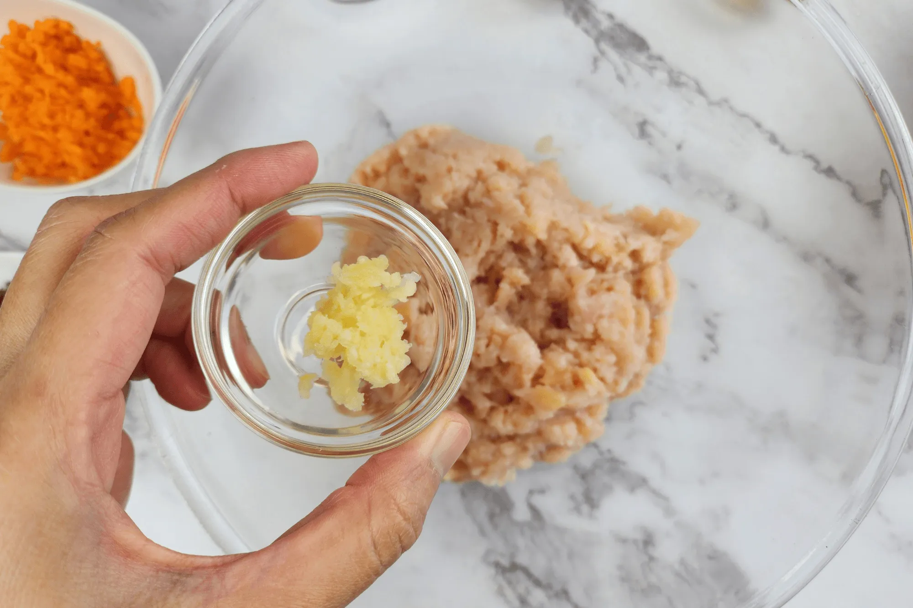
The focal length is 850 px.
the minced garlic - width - 1in
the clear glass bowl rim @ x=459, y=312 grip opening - 3in
